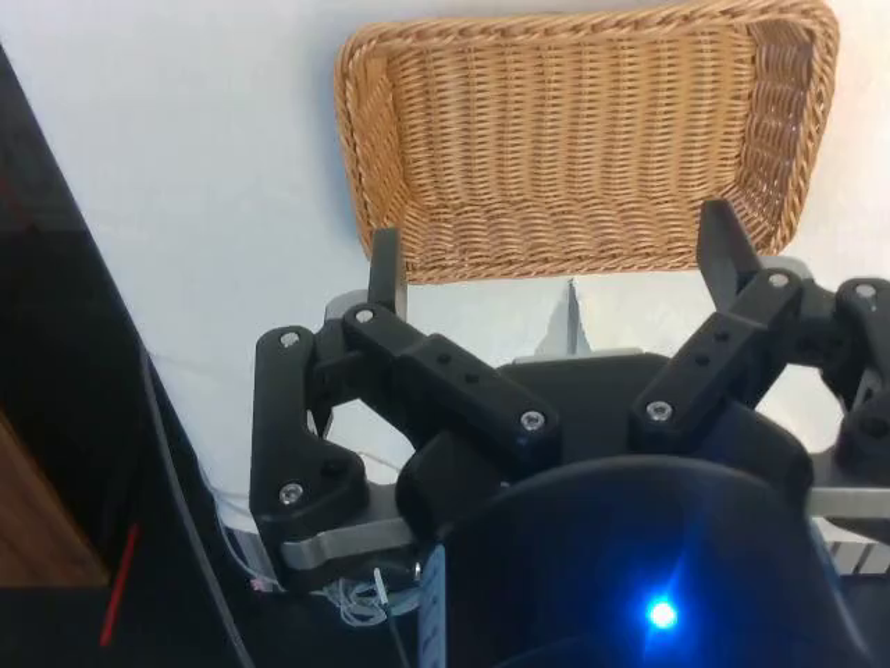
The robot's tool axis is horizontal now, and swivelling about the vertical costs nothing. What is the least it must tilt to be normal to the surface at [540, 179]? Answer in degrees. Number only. 88
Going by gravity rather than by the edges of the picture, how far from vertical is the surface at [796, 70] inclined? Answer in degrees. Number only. 21
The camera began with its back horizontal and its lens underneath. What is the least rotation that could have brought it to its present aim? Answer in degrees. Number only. 45
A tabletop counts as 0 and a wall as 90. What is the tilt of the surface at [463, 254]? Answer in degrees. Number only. 73
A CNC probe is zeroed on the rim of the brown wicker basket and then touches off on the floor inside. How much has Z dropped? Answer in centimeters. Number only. 5
